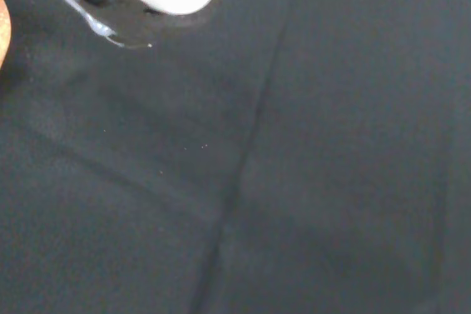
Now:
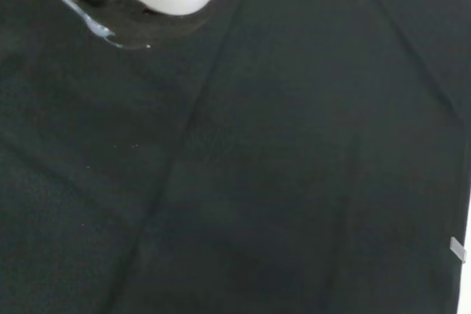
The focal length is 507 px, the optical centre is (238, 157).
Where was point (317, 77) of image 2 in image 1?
[391, 54]
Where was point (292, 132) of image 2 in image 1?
[369, 114]
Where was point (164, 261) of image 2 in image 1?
[247, 260]
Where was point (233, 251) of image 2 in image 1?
[319, 244]
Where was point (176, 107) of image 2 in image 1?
[241, 103]
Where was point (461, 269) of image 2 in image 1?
out of view
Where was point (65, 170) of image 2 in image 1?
[138, 178]
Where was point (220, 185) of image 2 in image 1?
[296, 178]
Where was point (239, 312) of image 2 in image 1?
[334, 308]
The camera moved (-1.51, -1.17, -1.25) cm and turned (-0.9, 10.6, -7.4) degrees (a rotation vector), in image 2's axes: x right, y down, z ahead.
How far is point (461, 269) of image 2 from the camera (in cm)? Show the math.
Match in image 1: out of view, so can't triangulate
Depth: about 69.9 cm
